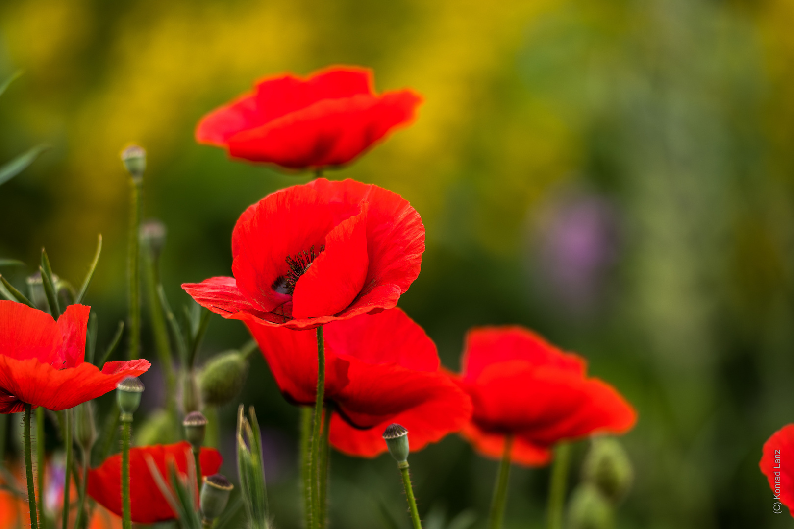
- Along the viewing direction, how far away is the poppy petal seen at (412, 420)?
(1) 168.6 cm (2) 327.0 cm (3) 86.9 cm (4) 44.8 cm
- (4)
- Along the viewing direction, how far away is the narrow green leaf seen at (89, 272)?
(1) 40.2 cm (2) 71.9 cm
- (1)
- Along the viewing direction, how far away is the green flower stem seen at (135, 266)?
(1) 43.7 cm (2) 79.4 cm (3) 144.2 cm (4) 262.1 cm
- (1)
